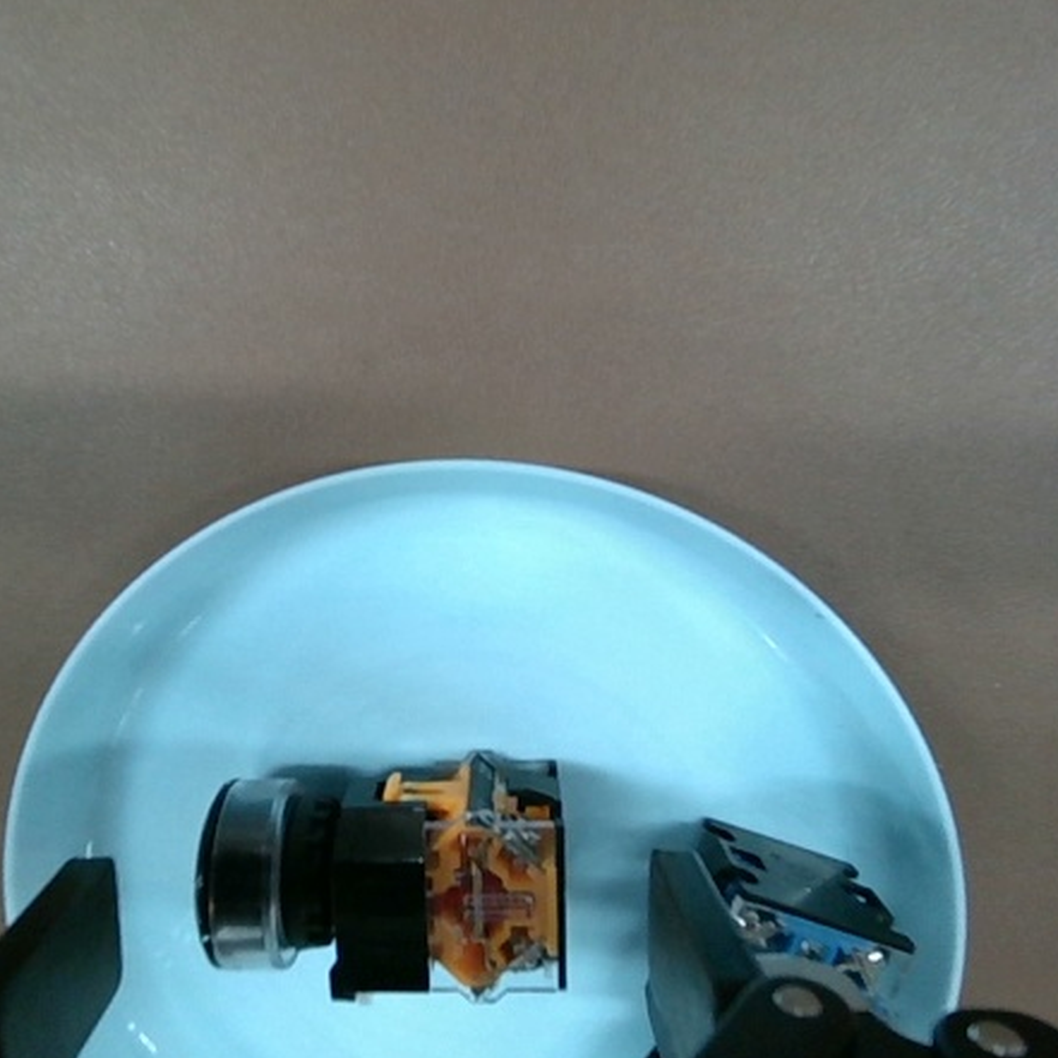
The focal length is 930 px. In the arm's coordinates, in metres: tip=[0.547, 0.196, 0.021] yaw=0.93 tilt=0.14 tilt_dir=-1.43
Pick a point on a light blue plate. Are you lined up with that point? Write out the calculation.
Light blue plate: pixel (464, 588)
Spot straight below the gripper: (388, 875)
Gap right in the image ≈ 0.012 m
Gap up in the image ≈ 0.045 m
Image right, in the arm's axes = (cos(yaw), sin(yaw)) = (cos(0.93), sin(0.93)) = (0.598, 0.802)
Image up, in the arm's axes = (-sin(yaw), cos(yaw)) = (-0.802, 0.598)
Move = gap right × image right + gap up × image up = 0.012 × (0.598, 0.802) + 0.045 × (-0.802, 0.598) = (-0.029, 0.037) m
Target = tip + move = (0.547, 0.196) + (-0.029, 0.037) = (0.518, 0.233) m
Distance to move = √((-0.029)² + 0.037²) = 0.047 m
Lined up (within 0.02 m)? 0.047 ≥ 0.02, so no
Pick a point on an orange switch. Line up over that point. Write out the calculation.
Orange switch: pixel (440, 881)
Spot straight below the gripper: (388, 875)
Gap right in the image ≈ 0.009 m
Gap up in the image ≈ -0.002 m
Image right, in the arm's axes = (cos(yaw), sin(yaw)) = (cos(0.93), sin(0.93)) = (0.598, 0.802)
Image up, in the arm's axes = (-sin(yaw), cos(yaw)) = (-0.802, 0.598)
Move = gap right × image right + gap up × image up = 0.009 × (0.598, 0.802) + (-0.002) × (-0.802, 0.598) = (0.007, 0.006) m
Target = tip + move = (0.547, 0.196) + (0.007, 0.006) = (0.554, 0.202) m
Distance to move = √(0.007² + 0.006²) = 0.009 m
Lined up to begin with (within 0.02 m)? 0.009 < 0.02, so yes
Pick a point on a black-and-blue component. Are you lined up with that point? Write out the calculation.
Black-and-blue component: pixel (802, 908)
Spot straight below the gripper: (388, 875)
Gap right in the image ≈ 0.074 m
Gap up in the image ≈ -0.009 m
Image right, in the arm's axes = (cos(yaw), sin(yaw)) = (cos(0.93), sin(0.93)) = (0.598, 0.802)
Image up, in the arm's axes = (-sin(yaw), cos(yaw)) = (-0.802, 0.598)
Move = gap right × image right + gap up × image up = 0.074 × (0.598, 0.802) + (-0.009) × (-0.802, 0.598) = (0.051, 0.054) m
Target = tip + move = (0.547, 0.196) + (0.051, 0.054) = (0.598, 0.250) m
Distance to move = √(0.051² + 0.054²) = 0.074 m
Lined up (within 0.02 m)? 0.074 ≥ 0.02, so no
